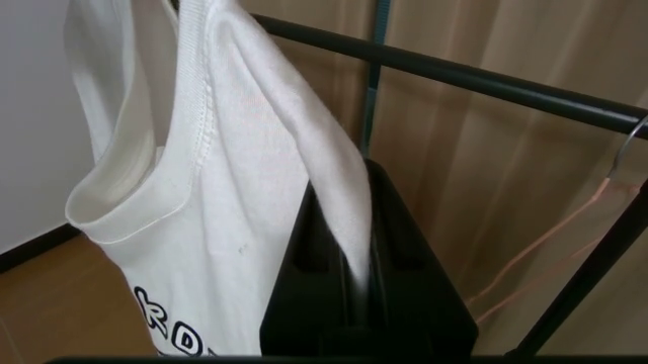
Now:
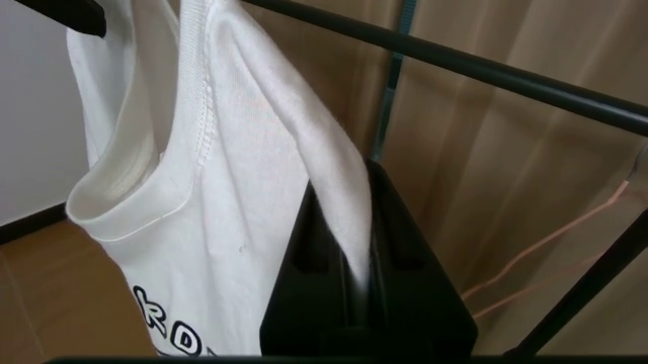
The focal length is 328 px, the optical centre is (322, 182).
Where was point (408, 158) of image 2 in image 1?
[395, 161]
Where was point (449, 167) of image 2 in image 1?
[435, 167]
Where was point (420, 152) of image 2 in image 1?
[406, 154]
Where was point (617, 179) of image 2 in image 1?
[599, 170]
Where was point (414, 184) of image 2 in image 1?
[403, 186]
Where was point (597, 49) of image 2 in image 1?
[570, 43]
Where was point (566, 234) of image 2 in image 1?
[556, 225]
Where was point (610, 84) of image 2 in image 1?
[585, 77]
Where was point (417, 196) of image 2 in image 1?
[407, 198]
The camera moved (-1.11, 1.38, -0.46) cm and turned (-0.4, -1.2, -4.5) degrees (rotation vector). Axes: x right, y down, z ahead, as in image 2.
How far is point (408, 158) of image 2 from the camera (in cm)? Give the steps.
Same point in image 1: (395, 161)
Lens distortion: small
With the camera's turn undone = (395, 161) rotated by (0.4, 1.2, 4.5) degrees = (404, 165)
Parallax in y = 165 - 158 = 7 px, too small to triangulate
Depth ≈ 69.1 cm
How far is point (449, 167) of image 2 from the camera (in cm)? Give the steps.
Same point in image 1: (435, 167)
Lens distortion: small
With the camera's turn undone = (435, 167) rotated by (0.4, 1.2, 4.5) degrees = (444, 174)
Parallax in y = 174 - 167 = 7 px, too small to triangulate
Depth ≈ 64.1 cm
